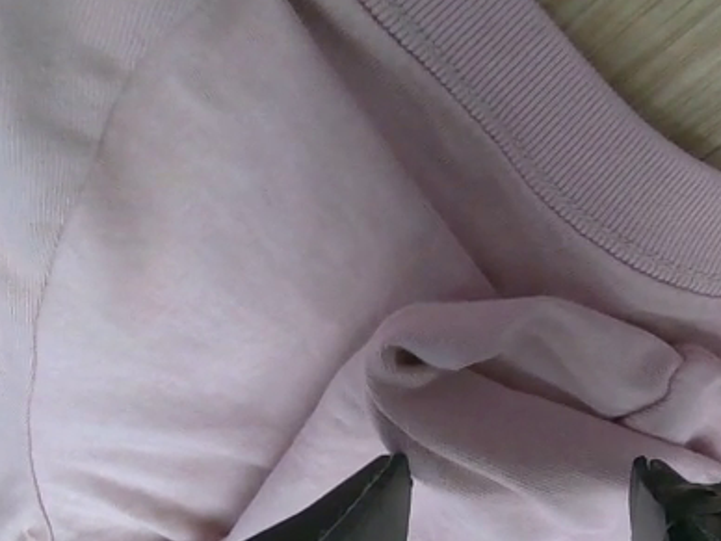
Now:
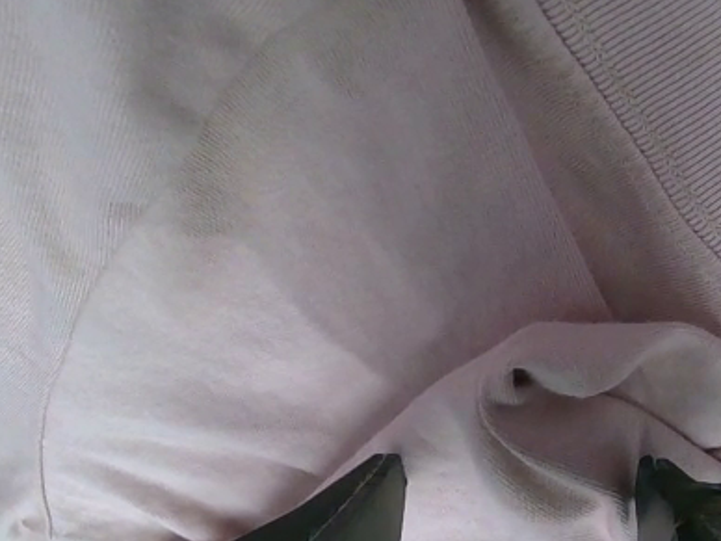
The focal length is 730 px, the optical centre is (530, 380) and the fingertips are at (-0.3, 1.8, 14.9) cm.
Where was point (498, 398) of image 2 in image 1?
[383, 376]
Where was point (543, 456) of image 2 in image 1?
[442, 430]
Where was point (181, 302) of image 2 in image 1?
[121, 312]
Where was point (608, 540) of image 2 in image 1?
[540, 512]
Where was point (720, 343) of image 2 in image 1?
[588, 312]
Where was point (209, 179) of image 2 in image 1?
[119, 196]
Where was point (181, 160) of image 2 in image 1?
[82, 179]
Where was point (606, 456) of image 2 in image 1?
[513, 428]
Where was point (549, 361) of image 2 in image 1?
[420, 338]
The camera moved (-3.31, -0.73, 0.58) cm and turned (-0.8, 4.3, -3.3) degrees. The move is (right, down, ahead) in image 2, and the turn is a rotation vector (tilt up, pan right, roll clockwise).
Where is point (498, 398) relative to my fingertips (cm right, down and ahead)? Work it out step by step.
Same point in image 1: (383, 376)
Lens distortion: small
With the camera's turn undone = (383, 376) rotated by (0.8, -4.3, 3.3) degrees = (326, 355)
Disparity in x = 326 - 498 = -172 px
Pixels from centre = 326 - 530 = -204 px
Depth = (focal length * move right - pixels from centre * move ahead) / disparity = (730 * (-3.31) - (-204) * 0.58) / (-172) = (-2416.3 - (-118.32)) / (-172) = -2297.98 / (-172) = 13.4 cm
Right of the camera = (x - centre x) * depth / focal length = (498 - 530) * 13.4 / 730 = -0.6 cm
Down from the camera = (y - centre y) * depth / focal length = (398 - 380) * 13.4 / 730 = 0.3 cm
From the fingertips = (right, down, depth) - fingertips = (-0.6, 0.3, 13.4) - (-0.3, 1.8, 14.9) = (-0.3, -1.5, -1.5) cm
Between the fingers? no
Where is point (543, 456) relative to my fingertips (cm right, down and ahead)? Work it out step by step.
Same point in image 1: (442, 430)
Lens distortion: small
With the camera's turn undone = (442, 430) rotated by (0.8, -4.3, 3.3) degrees = (383, 414)
Disparity in x = 383 - 543 = -160 px
Pixels from centre = 383 - 530 = -147 px
Depth = (focal length * move right - pixels from centre * move ahead) / disparity = (730 * (-3.31) - (-147) * 0.58) / (-160) = (-2416.3 - (-85.26)) / (-160) = -2331.04 / (-160) = 14.6 cm
Right of the camera = (x - centre x) * depth / focal length = (543 - 530) * 14.6 / 730 = 0.3 cm
Down from the camera = (y - centre y) * depth / focal length = (456 - 380) * 14.6 / 730 = 1.5 cm
From the fingertips = (right, down, depth) - fingertips = (0.3, 1.5, 14.6) - (-0.3, 1.8, 14.9) = (0.6, -0.3, -0.3) cm
Between the fingers? yes
